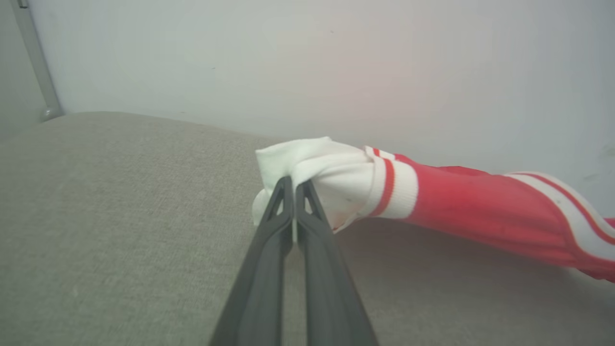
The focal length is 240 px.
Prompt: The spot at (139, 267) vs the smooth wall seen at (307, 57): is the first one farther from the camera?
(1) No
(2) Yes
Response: (1) No

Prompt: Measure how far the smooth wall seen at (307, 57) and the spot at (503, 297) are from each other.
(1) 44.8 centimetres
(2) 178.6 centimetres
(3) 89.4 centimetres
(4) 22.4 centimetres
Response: (1) 44.8 centimetres

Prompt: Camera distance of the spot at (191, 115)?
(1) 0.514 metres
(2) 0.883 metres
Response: (1) 0.514 metres

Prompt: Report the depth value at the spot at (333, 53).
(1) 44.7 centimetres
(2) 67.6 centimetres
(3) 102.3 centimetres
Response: (1) 44.7 centimetres

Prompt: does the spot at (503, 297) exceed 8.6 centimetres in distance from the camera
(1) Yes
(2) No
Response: (1) Yes

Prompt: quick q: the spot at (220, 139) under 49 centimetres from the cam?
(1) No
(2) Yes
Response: (2) Yes

